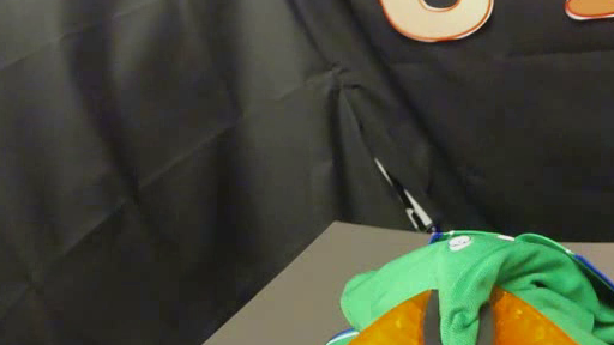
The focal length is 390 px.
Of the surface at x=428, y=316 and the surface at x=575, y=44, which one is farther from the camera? surface at x=575, y=44
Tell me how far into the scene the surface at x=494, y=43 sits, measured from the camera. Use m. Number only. 0.668
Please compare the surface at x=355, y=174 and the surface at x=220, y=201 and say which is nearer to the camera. surface at x=220, y=201
